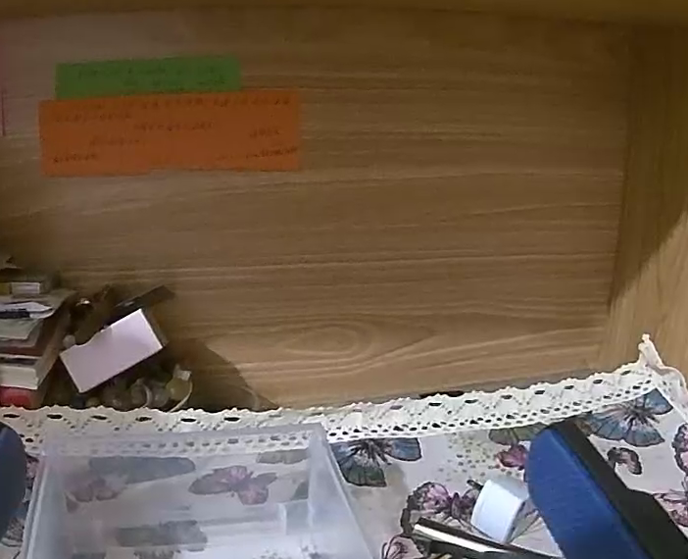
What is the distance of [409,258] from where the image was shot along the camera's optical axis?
20.52 inches

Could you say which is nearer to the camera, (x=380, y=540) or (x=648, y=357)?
(x=380, y=540)

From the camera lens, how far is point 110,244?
46.0cm

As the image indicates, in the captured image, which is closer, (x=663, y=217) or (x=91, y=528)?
(x=91, y=528)

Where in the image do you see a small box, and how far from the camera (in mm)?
(111, 347), 410 mm

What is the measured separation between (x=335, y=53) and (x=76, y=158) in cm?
22.1

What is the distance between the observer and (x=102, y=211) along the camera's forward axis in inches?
17.73

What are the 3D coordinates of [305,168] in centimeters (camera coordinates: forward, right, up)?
(47.7, -3.0, 8.9)

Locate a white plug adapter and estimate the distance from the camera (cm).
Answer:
[496, 508], 35.2 cm

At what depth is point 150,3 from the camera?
1.227ft

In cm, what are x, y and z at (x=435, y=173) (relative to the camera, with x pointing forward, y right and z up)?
(50.2, 7.9, 8.9)

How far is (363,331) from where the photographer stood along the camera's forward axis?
53.2 centimetres

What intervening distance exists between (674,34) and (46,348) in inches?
22.05

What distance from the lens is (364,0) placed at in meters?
0.405

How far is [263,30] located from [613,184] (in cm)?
35.7

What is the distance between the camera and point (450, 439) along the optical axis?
0.456m

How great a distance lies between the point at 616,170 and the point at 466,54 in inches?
7.62

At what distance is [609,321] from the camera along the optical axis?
57.8cm
